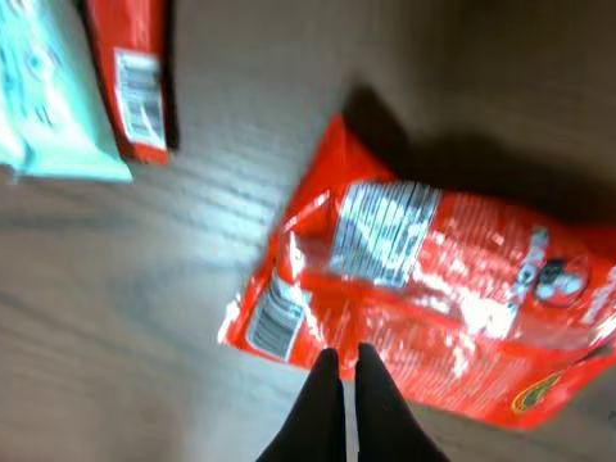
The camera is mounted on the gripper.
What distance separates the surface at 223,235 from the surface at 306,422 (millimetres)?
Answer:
~131 millimetres
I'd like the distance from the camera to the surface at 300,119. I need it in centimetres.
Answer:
~16.1 centimetres
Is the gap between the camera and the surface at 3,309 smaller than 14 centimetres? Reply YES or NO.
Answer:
NO
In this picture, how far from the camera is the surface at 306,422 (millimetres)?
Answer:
~62 millimetres
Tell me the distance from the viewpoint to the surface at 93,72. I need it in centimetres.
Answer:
~15.1 centimetres
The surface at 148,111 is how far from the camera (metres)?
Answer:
~0.158 metres
